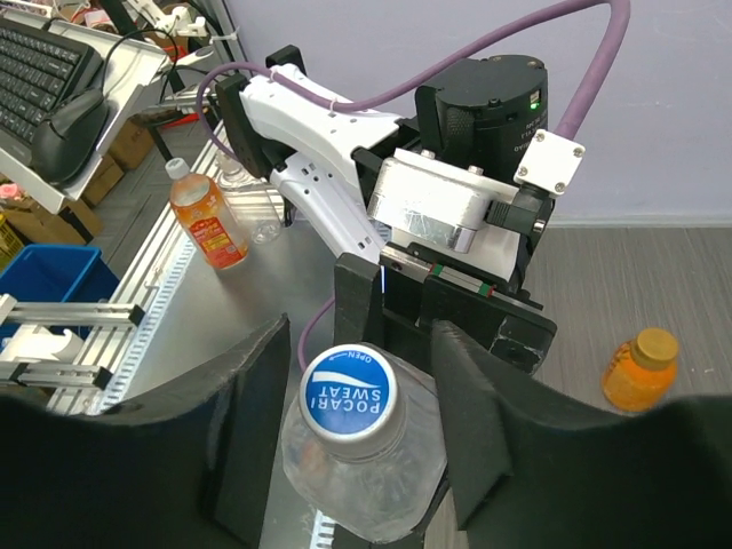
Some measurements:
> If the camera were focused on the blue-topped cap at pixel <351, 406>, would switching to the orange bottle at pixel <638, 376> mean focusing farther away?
yes
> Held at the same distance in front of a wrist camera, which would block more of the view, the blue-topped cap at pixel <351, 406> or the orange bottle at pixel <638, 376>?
the orange bottle
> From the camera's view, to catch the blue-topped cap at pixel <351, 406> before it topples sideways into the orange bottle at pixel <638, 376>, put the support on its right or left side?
right
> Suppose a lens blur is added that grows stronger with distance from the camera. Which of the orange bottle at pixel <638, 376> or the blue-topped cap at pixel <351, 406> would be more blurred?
the orange bottle
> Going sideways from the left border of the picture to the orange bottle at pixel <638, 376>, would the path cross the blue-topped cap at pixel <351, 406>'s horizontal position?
yes
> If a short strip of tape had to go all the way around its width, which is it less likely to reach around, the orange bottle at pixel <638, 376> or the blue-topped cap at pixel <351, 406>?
the orange bottle
